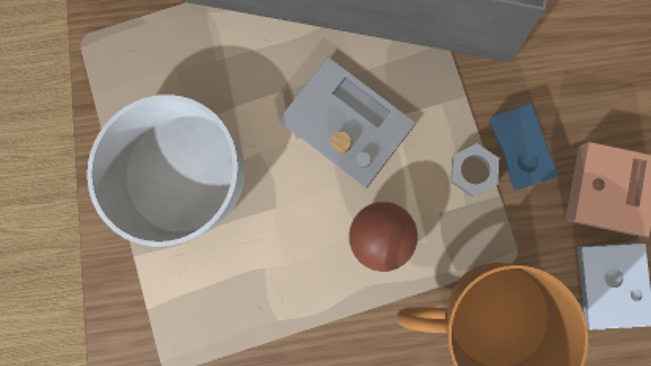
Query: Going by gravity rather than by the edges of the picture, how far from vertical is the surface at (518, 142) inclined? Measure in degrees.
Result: 89°.
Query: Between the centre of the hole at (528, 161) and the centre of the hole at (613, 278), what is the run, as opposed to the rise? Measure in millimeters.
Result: 118 millimeters.
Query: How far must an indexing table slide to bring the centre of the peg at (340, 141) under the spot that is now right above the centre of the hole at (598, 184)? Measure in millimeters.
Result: 216 millimeters.
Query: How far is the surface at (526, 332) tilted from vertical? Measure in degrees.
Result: 90°.
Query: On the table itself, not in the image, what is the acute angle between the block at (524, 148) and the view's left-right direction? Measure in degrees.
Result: 72°.
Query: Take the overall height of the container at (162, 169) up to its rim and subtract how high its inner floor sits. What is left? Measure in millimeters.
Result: 52 millimeters.
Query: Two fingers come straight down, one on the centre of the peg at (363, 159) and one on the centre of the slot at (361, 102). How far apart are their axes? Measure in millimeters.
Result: 51 millimeters.
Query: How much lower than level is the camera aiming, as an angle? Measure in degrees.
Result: 82°.
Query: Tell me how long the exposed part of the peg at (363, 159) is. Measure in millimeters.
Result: 10 millimeters.
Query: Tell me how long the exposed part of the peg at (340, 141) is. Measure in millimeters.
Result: 13 millimeters.
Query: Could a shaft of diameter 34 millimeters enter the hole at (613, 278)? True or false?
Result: False.
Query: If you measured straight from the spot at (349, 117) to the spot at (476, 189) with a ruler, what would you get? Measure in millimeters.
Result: 126 millimeters.
